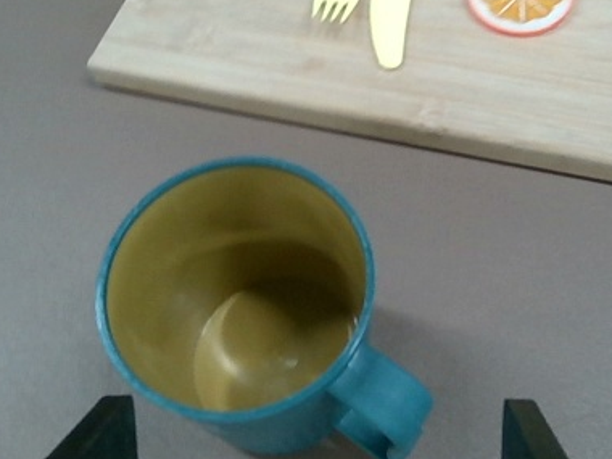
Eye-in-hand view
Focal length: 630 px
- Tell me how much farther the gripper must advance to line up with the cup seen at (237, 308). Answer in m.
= 0.111
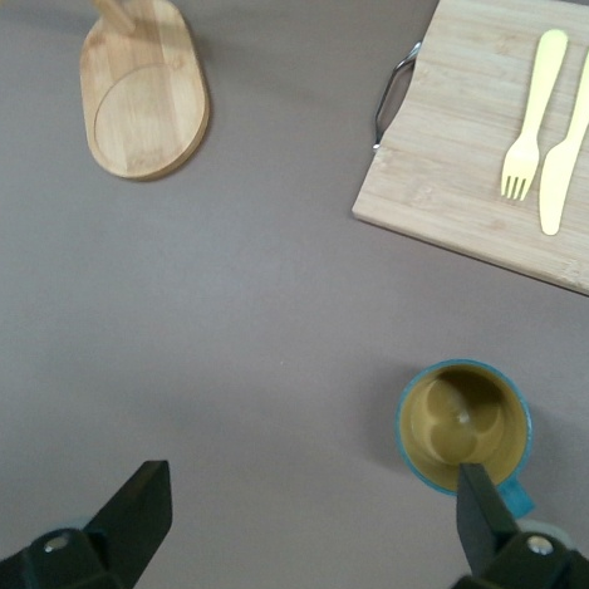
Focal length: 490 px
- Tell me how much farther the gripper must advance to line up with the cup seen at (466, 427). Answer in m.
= 0.216
